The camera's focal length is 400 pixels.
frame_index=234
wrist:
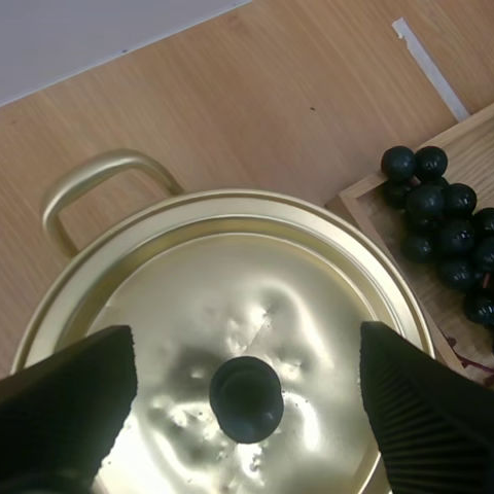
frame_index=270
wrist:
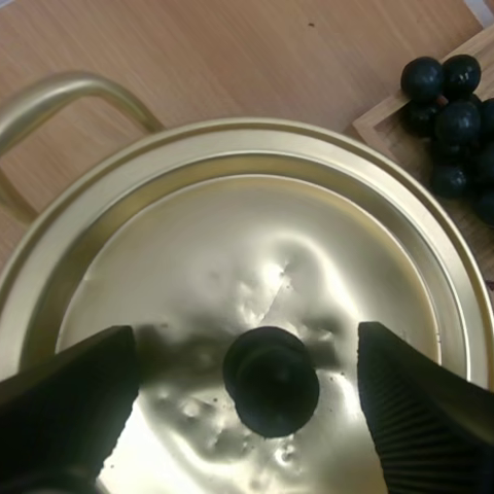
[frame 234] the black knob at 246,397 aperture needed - 25 mm
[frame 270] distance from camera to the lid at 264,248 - 137 mm
